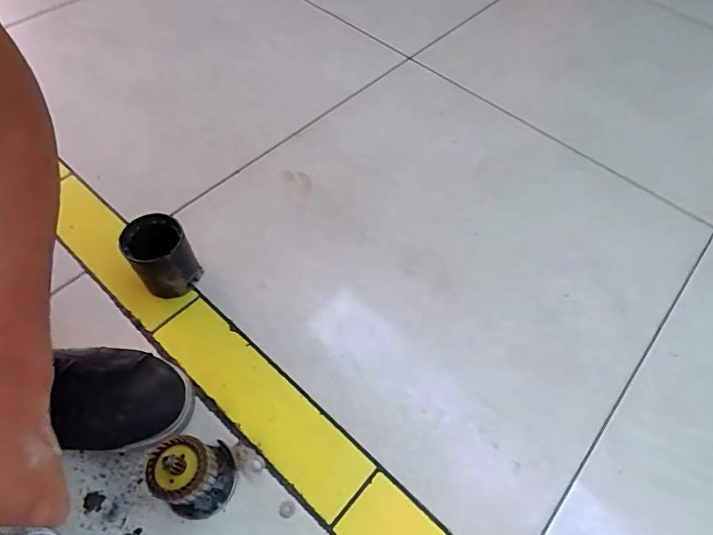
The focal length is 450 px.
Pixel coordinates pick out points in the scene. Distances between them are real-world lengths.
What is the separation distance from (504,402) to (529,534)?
13.2 centimetres

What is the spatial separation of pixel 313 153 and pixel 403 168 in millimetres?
147

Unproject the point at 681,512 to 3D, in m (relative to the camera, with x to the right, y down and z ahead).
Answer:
(0.343, 0.258, 0.463)

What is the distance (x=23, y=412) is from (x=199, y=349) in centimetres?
27.6

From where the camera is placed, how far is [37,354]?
29.2cm

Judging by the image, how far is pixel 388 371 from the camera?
21.32 inches

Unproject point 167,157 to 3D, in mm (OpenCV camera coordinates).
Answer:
(-296, -173, 710)

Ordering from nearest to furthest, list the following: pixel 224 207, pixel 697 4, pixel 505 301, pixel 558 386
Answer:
pixel 558 386 → pixel 505 301 → pixel 224 207 → pixel 697 4

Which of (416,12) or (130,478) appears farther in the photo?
(416,12)

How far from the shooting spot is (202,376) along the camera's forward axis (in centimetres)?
52.7

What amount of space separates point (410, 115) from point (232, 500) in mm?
621

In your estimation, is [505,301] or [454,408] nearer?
[454,408]

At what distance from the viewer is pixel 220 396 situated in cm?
51.7

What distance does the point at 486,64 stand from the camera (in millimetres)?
848

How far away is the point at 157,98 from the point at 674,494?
3.036ft

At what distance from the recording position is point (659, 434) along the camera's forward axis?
50.6 cm

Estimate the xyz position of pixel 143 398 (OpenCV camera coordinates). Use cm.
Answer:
(-21.6, 13.3, 46.1)

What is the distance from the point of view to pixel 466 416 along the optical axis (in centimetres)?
51.0

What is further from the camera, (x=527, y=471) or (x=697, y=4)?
(x=697, y=4)

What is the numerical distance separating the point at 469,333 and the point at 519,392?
91mm

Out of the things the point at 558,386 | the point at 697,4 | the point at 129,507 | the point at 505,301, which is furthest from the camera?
the point at 697,4

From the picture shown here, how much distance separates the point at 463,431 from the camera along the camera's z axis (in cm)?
50.1

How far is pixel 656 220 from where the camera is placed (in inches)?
26.31
